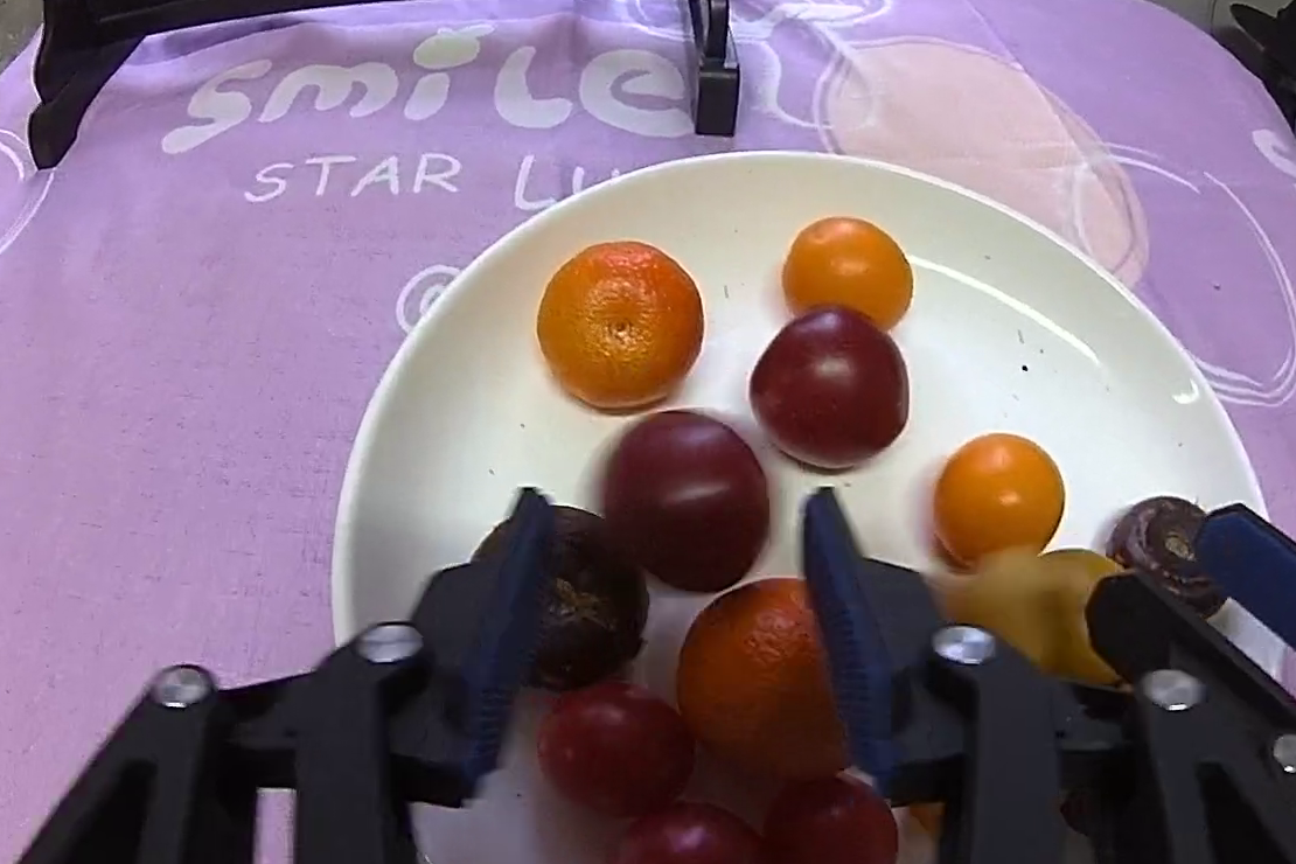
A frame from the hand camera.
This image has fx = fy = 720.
narrower than 10 cm, the orange at (617,319)?
Answer:
Yes
Is the orange at (617,319) nearer the camera than the plate at (1019,335), or is it the reverse?
Answer:
orange
Of the purple cloth at (78,403) and the red cherry tomato at (617,751), which sits deeper in the scene?
Answer:
purple cloth
